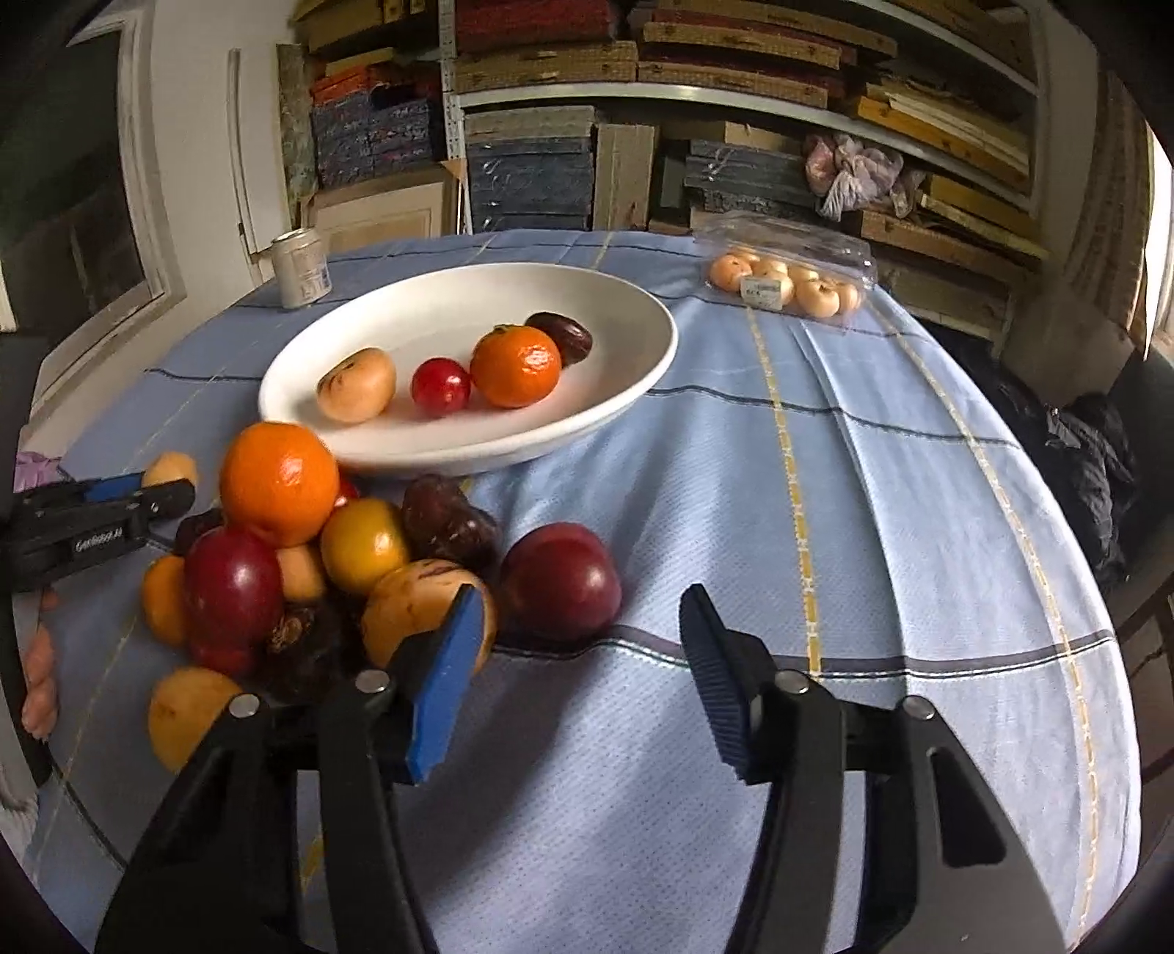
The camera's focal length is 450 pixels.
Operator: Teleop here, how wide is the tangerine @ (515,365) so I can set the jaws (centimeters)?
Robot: roughly 5 centimeters
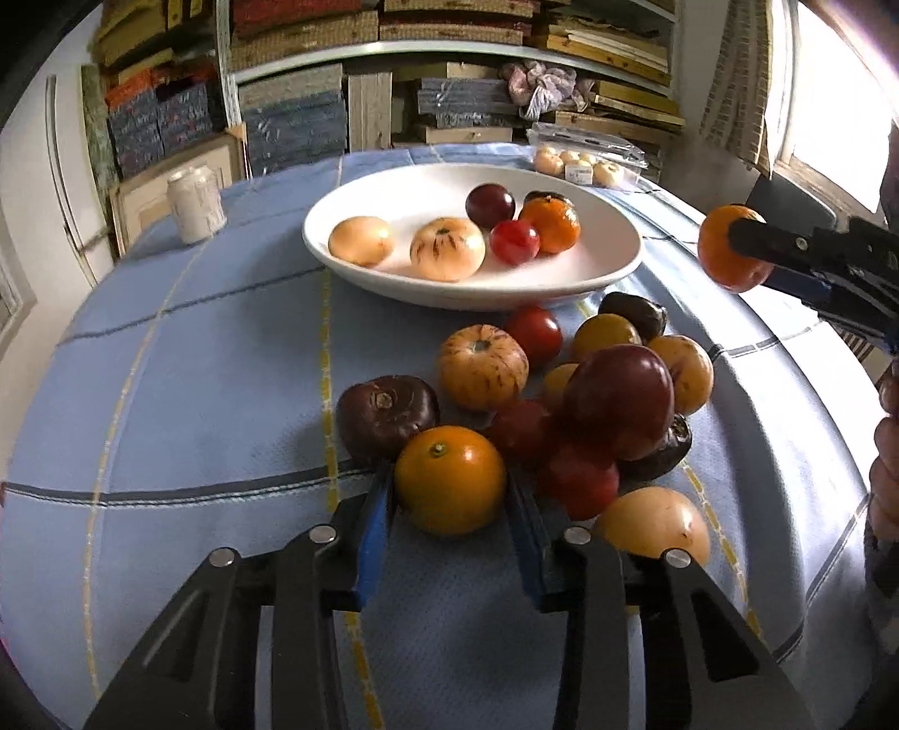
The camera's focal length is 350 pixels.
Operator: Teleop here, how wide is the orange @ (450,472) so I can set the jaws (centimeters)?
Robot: roughly 4 centimeters
